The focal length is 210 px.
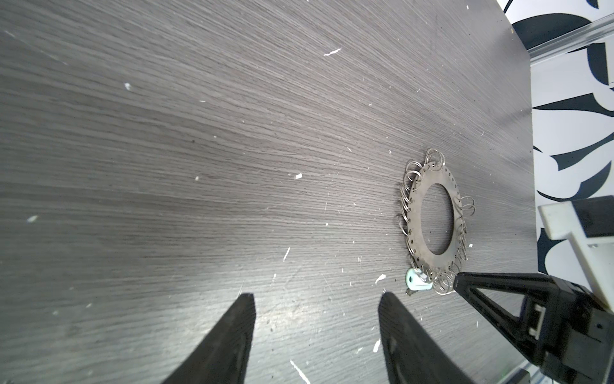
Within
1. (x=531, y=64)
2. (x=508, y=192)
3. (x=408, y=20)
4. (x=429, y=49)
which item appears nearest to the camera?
(x=408, y=20)

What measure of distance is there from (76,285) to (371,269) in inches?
8.16

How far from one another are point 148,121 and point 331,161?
13.3 centimetres

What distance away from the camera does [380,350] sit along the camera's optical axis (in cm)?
21.6

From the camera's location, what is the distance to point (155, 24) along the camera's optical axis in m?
0.126

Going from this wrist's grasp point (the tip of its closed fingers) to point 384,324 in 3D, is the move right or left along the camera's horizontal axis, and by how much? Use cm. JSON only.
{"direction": "right", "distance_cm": 2.9}

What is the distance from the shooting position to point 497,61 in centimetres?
45.5

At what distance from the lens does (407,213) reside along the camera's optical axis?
247 millimetres

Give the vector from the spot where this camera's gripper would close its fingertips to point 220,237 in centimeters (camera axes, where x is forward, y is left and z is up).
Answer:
(4.7, 6.1, 1.8)

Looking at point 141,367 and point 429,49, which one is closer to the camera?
point 141,367

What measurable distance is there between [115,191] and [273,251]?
3.86 inches

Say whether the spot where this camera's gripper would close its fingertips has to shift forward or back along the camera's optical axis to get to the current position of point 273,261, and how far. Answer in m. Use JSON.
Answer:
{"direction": "forward", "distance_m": 0.066}

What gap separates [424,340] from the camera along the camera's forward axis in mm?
67

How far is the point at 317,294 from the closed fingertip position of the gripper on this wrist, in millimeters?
92

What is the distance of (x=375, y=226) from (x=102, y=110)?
0.219m

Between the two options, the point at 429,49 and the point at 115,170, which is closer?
the point at 115,170

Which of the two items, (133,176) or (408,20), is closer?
(133,176)

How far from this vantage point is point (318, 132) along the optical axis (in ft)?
0.617

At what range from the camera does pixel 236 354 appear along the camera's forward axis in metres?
0.079

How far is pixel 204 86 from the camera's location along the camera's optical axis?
14.0 cm

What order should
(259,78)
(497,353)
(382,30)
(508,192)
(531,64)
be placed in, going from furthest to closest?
1. (531,64)
2. (508,192)
3. (497,353)
4. (382,30)
5. (259,78)

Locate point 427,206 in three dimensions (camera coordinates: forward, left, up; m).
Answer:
(0.276, -0.145, -0.028)

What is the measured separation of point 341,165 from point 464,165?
25.3 centimetres

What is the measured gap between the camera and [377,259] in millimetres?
220

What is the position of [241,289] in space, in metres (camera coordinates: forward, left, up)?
(0.146, 0.050, -0.067)

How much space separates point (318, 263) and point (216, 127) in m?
0.126

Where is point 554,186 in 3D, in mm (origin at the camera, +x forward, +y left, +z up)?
(580, -650, -8)
